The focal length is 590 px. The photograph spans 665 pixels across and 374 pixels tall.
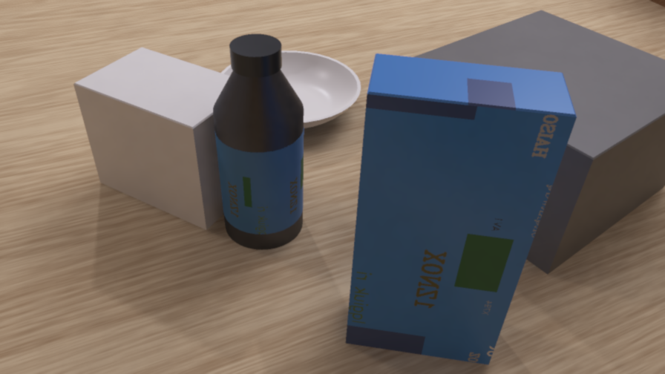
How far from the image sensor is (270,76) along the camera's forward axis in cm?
34.2

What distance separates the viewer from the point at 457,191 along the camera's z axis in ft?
0.869

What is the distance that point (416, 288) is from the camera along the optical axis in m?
0.309

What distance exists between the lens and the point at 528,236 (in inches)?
10.84

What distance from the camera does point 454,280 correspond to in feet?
0.988

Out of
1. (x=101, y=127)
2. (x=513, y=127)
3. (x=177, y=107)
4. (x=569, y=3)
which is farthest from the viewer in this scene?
(x=569, y=3)

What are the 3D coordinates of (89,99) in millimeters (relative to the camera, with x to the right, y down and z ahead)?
(-166, -60, 400)

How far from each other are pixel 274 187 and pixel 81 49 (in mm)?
371

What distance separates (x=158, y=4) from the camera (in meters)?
0.723

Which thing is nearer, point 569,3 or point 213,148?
point 213,148

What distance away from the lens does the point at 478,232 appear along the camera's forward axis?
0.913 ft

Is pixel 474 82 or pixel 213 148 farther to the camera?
pixel 213 148

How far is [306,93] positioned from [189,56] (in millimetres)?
148

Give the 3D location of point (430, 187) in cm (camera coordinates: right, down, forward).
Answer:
(4.4, 0.0, 26.6)

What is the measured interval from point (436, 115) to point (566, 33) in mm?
282

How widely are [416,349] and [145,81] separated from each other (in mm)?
252

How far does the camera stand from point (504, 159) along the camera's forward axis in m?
0.250

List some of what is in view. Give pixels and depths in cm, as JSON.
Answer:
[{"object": "bottle", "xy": [260, 146], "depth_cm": 35.1}, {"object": "box", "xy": [156, 132], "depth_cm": 38.4}]
